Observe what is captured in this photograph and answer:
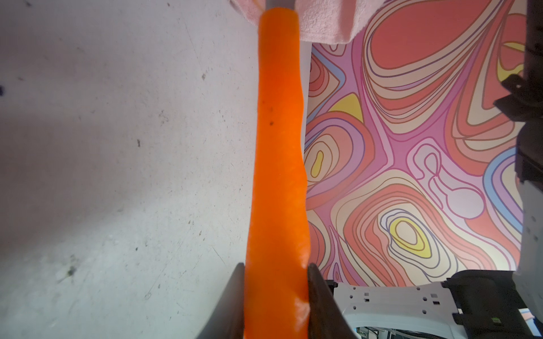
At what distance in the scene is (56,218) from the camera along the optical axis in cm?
8.3

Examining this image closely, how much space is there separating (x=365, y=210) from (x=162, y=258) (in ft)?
2.145

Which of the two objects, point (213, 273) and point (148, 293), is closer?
point (148, 293)

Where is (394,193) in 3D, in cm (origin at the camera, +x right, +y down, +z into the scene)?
(39.3, 8.1, 61.3)

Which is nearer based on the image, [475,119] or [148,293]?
[148,293]

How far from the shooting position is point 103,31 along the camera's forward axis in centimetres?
9.1

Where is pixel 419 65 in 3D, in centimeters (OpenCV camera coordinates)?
(42.6, -27.6, 54.9)

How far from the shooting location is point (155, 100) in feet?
0.396

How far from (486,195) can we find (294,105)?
2.485 feet

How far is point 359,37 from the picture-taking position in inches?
23.24

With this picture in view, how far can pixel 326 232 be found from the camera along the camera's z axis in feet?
2.330

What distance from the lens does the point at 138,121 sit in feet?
0.365

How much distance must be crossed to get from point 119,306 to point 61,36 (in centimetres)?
13.3

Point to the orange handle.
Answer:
[278,147]

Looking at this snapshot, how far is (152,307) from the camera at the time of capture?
0.134 m

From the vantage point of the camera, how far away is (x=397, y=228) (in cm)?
62.6

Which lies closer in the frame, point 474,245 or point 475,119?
point 475,119

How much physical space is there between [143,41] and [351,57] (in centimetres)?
64.8
